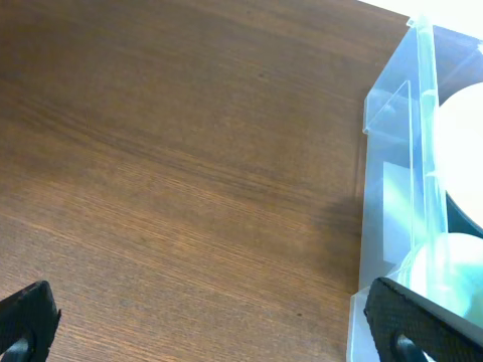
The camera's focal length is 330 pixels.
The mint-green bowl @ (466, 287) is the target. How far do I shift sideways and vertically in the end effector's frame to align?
Right: 24.4 centimetres, down: 15.7 centimetres

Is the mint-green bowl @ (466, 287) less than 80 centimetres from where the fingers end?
Yes

